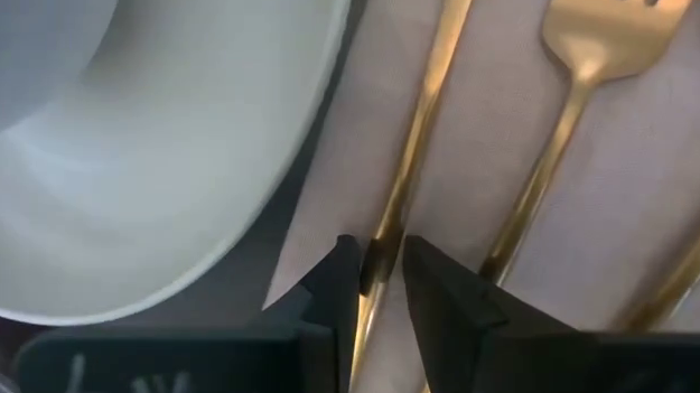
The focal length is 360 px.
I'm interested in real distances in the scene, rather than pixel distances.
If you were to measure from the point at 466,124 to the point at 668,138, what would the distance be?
46mm

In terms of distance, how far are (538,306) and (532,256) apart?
0.013 metres

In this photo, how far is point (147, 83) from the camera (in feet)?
0.370

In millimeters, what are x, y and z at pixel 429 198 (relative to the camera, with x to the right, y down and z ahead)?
(22, 1, 100)

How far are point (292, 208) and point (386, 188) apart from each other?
30 millimetres

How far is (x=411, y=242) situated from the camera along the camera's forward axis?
99mm

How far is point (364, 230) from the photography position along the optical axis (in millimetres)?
107

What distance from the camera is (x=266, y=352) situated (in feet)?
0.113

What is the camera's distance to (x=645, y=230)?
3.51 inches

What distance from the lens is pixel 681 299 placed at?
0.285 feet

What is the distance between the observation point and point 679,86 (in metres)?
0.082

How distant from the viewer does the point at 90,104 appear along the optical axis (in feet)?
0.394

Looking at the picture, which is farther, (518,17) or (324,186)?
(324,186)

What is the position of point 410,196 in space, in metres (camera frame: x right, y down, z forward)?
(0.017, 0.000, 0.101)

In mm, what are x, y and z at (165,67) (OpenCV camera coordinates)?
(-56, -39, 110)

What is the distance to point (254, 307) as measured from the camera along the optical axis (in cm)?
11.7

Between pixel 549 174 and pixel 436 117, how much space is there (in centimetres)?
3.2

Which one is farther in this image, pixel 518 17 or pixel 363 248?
pixel 363 248

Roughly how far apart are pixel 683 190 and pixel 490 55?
2.22 inches

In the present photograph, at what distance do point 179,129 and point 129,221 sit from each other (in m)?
0.038
